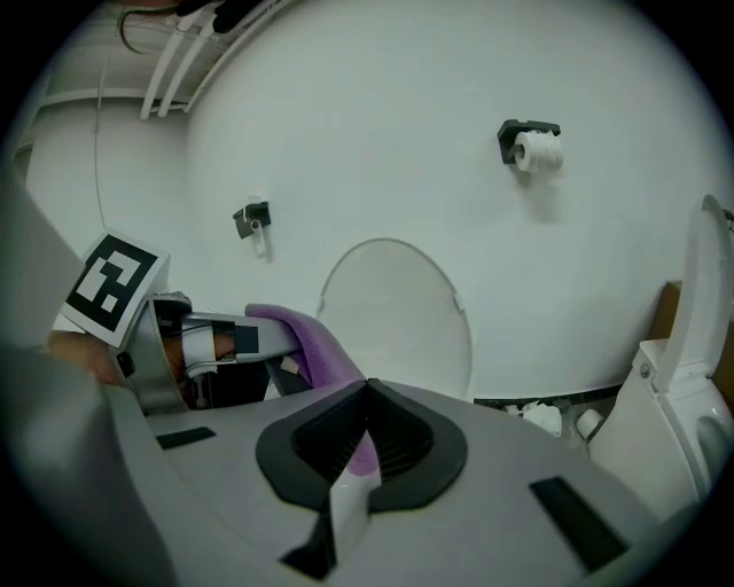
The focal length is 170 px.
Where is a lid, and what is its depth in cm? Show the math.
Position in the image: (396, 315)
Edge pixels: (320, 296), (470, 328)
Span in the image = sqrt((470 - 320)^2 + (328 - 296)^2) = 153 px
Actual span ≈ 31.2 cm
Distance from the camera = focal length * actual span / span in the image = 170 * 31.2 / 153 = 34.7 cm
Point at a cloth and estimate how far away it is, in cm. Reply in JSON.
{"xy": [307, 338], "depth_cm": 12.6}
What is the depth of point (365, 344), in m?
0.384
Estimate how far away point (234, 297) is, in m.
1.100
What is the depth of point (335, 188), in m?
0.562
